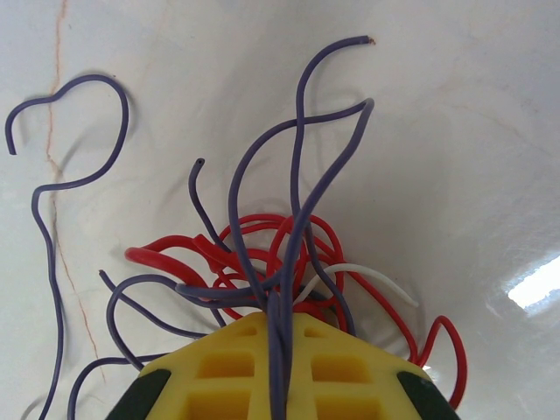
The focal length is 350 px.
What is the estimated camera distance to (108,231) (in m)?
0.120

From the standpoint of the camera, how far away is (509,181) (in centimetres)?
8.3

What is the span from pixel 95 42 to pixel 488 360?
150 mm

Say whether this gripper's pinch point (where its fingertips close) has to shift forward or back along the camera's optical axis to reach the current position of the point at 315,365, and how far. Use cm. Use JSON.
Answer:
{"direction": "back", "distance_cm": 2.4}

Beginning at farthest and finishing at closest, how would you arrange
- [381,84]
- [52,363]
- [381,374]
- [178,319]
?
[52,363] > [178,319] > [381,84] > [381,374]

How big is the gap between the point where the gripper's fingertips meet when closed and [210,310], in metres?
0.030

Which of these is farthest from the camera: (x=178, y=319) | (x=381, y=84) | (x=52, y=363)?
(x=52, y=363)

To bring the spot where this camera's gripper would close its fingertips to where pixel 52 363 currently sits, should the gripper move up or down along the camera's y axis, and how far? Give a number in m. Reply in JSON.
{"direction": "down", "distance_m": 0.029}

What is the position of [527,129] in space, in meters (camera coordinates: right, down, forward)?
(0.059, -0.019, 0.080)

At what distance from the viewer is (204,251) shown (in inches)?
4.08

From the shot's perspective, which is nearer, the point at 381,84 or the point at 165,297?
the point at 381,84

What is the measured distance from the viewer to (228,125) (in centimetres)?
10.1

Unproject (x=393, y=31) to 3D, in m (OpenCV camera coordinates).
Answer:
(0.029, -0.045, 0.085)

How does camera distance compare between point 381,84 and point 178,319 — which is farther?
point 178,319

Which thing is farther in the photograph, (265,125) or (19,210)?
(19,210)

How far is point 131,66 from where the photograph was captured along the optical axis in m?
0.108

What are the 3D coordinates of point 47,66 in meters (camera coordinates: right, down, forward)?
(-0.079, -0.050, 0.117)

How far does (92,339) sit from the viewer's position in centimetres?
13.0

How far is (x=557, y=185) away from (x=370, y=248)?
46mm

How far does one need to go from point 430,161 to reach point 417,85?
0.019 metres

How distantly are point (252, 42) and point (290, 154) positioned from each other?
33mm

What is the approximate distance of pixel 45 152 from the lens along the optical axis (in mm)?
123

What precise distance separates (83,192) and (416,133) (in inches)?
4.34

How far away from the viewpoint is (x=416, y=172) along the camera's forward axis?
89 mm

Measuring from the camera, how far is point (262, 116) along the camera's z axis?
3.87 inches

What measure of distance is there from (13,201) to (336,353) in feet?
0.436

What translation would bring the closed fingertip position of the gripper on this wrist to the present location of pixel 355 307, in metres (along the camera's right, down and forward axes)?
(0.021, -0.006, 0.004)
